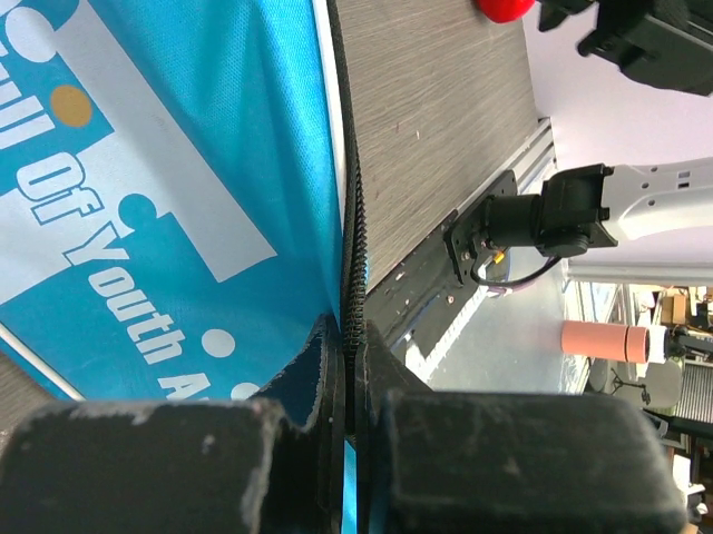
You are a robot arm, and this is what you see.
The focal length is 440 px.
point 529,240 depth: 50.1 cm
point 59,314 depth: 16.5 cm
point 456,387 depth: 50.8 cm
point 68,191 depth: 14.7 cm
